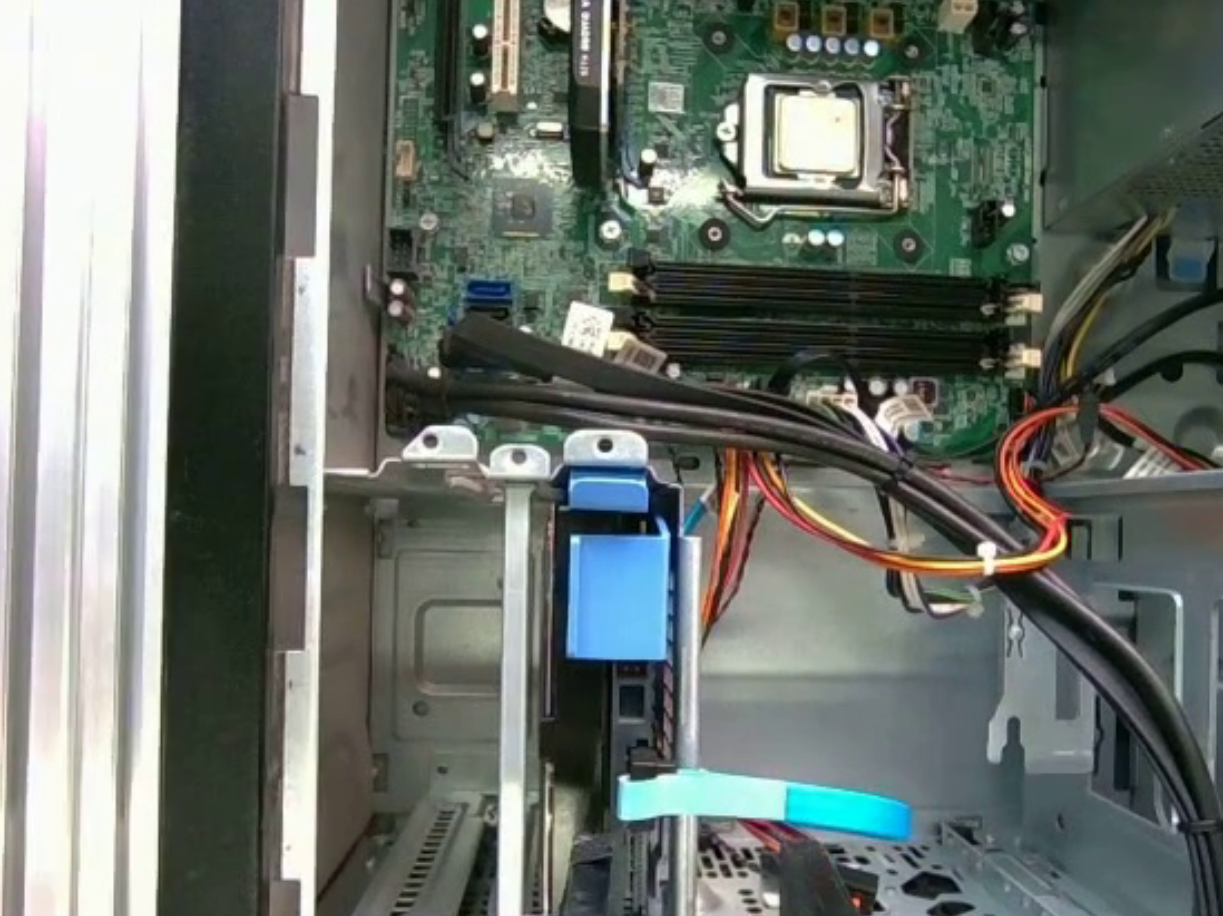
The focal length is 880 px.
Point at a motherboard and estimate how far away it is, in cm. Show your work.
Pixel: (729, 181)
Edges: (388, 215), (1032, 215)
Size in the image = 1032 - 388 = 644 px
Actual size ≈ 24.4 cm
Distance = focal length * actual size / size in the image = 880 * 24.4 / 644 = 33.3 cm
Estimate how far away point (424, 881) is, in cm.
24.8
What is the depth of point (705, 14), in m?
0.329
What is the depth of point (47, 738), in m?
0.321
